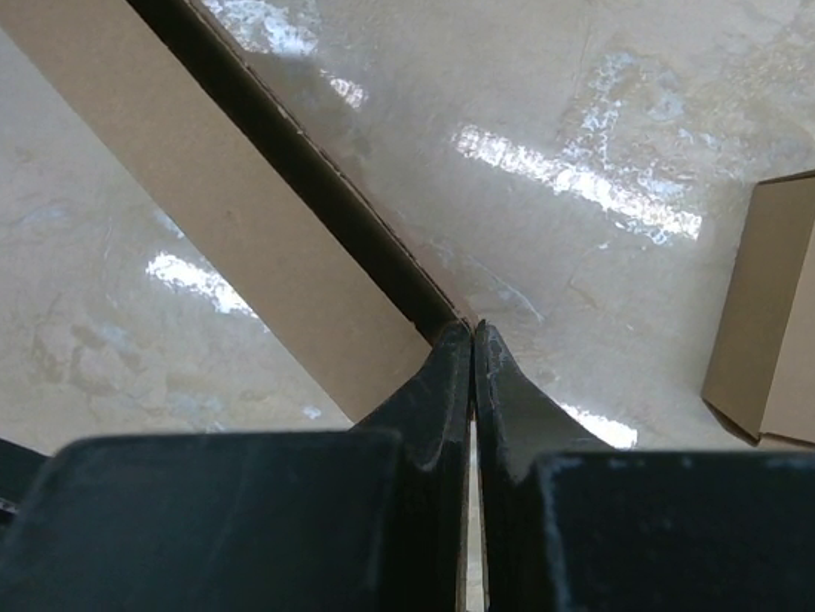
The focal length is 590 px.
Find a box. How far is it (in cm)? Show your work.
Location: (115, 31)
Opposite edges: (145, 188), (261, 84)
Size in pixels = √((261 − 145)² + (188 − 84)²) = 156 px
Physical size ≈ 4.3 cm
Distance = focal length × physical size / size in pixels = 590 × 4.3 / 156 = 16.3 cm
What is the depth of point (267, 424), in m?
0.296
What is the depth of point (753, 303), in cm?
25.9
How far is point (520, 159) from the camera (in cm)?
28.6
